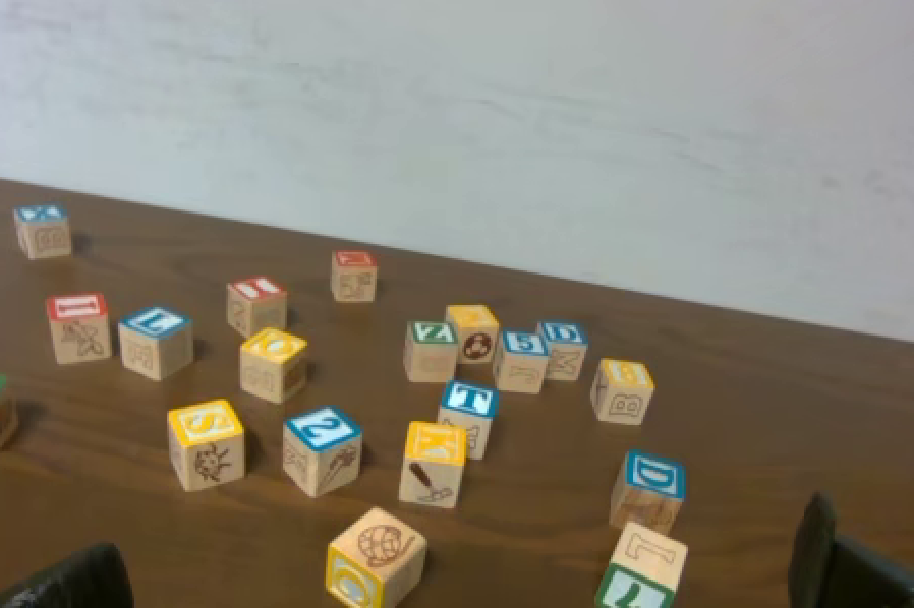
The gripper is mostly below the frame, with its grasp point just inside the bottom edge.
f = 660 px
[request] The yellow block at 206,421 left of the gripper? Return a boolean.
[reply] True
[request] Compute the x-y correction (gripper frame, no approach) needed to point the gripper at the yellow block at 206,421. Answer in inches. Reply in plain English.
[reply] The gripper should go 4.9 inches to the left and 3.5 inches down.
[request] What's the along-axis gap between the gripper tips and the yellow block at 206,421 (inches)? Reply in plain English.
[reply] 8.2 inches or so.
